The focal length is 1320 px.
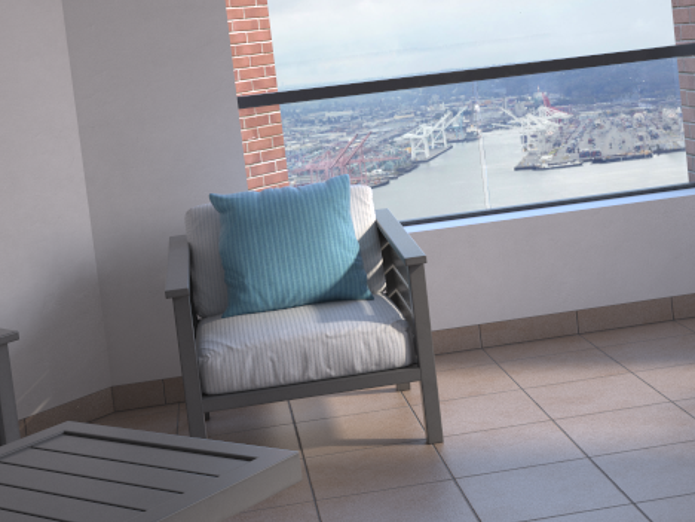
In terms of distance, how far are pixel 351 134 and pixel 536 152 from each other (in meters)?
0.77

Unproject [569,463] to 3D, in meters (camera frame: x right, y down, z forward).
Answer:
(0.64, 0.58, 3.84)

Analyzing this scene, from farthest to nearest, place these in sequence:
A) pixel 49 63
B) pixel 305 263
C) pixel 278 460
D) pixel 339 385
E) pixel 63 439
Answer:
pixel 49 63 → pixel 305 263 → pixel 339 385 → pixel 63 439 → pixel 278 460

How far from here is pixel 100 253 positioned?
16.1 feet

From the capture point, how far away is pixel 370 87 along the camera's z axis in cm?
525

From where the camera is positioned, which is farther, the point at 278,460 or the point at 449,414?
the point at 449,414

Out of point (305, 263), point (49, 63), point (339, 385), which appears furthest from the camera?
point (49, 63)

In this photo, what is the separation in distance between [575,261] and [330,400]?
3.91 ft

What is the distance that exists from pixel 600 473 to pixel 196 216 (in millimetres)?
1688

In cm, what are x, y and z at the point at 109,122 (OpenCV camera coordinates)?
(-88, -51, 484)

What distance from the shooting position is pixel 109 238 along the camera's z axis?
16.1ft

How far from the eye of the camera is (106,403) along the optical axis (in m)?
4.97

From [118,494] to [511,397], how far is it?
7.31 feet

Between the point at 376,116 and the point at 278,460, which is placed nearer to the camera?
the point at 278,460

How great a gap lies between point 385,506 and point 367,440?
2.00 feet

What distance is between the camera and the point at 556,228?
5.25 m

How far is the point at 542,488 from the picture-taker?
3.66 m

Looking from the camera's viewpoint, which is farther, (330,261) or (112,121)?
(112,121)

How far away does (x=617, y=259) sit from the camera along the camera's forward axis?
5296 mm

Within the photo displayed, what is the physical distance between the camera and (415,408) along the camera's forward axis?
458 cm

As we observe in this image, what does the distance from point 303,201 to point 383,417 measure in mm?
777

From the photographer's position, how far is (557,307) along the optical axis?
5.30 metres

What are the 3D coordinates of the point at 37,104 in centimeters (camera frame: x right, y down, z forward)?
(-110, -56, 469)
